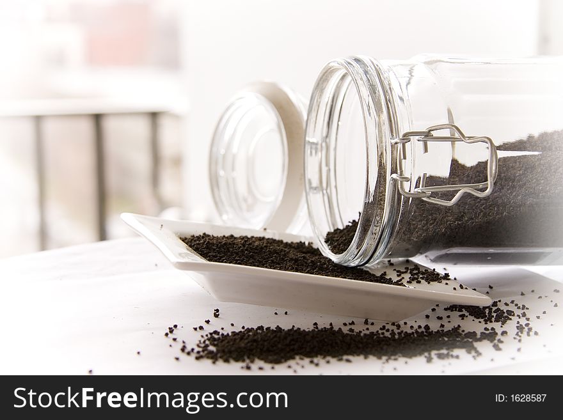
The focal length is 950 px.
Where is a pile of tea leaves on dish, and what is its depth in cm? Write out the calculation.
Location: (293, 258)
Edge pixels: (182, 239), (445, 279)
Size in the image = sqrt((445 - 182)^2 + (279 - 239)^2) = 266 px
Actual size: about 13.6 cm
Distance = focal length * actual size / size in the image = 950 * 13.6 / 266 = 48.6 cm
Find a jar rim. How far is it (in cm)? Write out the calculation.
Location: (375, 158)
Edge pixels: (352, 56), (354, 265)
Size in the image = sqrt((354 - 352)^2 + (265 - 56)^2) = 209 px
Actual size: about 10.3 cm
Distance = focal length * actual size / size in the image = 950 * 10.3 / 209 = 46.8 cm
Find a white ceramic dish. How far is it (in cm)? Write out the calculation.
Location: (293, 282)
Edge pixels: (121, 218), (490, 302)
Size in the image = sqrt((490 - 121)^2 + (302 - 218)^2) = 378 px
Actual size: about 17.2 cm
Distance = focal length * actual size / size in the image = 950 * 17.2 / 378 = 43.2 cm
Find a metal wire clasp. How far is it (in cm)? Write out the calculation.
Location: (459, 188)
Edge pixels: (398, 161), (496, 170)
Size in the image = sqrt((496 - 398)^2 + (170 - 161)^2) = 98 px
Actual size: about 4.5 cm
Distance = focal length * actual size / size in the image = 950 * 4.5 / 98 = 43.6 cm
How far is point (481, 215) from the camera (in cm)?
46.2
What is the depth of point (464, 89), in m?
0.479
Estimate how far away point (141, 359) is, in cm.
40.0
